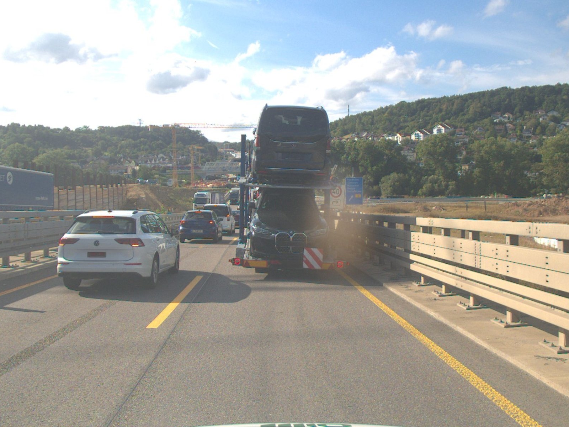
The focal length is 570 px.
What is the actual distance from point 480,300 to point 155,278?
19.1ft

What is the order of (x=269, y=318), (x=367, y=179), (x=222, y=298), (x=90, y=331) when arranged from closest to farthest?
(x=90, y=331)
(x=269, y=318)
(x=222, y=298)
(x=367, y=179)

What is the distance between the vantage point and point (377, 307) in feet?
30.6

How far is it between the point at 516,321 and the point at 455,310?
123cm

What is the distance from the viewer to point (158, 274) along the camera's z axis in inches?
444

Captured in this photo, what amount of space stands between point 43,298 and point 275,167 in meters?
5.62

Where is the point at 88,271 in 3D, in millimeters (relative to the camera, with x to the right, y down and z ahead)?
(-3403, 953, 9918)

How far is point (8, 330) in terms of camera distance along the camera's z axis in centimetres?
726

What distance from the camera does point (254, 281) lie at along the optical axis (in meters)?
12.3

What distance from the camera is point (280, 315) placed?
844 centimetres

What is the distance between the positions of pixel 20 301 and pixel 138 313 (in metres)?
2.57

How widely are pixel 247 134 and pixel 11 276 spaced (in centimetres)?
702

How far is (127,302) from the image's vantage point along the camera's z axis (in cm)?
947

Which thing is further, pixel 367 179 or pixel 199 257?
pixel 367 179

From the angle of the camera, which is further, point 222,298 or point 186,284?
point 186,284

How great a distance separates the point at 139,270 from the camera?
33.3 ft

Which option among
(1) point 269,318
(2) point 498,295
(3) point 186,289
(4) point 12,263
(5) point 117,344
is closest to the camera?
(5) point 117,344

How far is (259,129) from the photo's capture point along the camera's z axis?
12.9 meters

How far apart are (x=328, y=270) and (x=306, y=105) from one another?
3582 millimetres

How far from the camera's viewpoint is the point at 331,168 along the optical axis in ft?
52.5

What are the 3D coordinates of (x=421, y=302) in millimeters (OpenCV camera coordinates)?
(2261, 1404, 9503)

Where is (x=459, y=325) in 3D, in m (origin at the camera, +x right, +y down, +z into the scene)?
(2.33, 1.41, 7.68)

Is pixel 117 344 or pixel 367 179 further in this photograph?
pixel 367 179
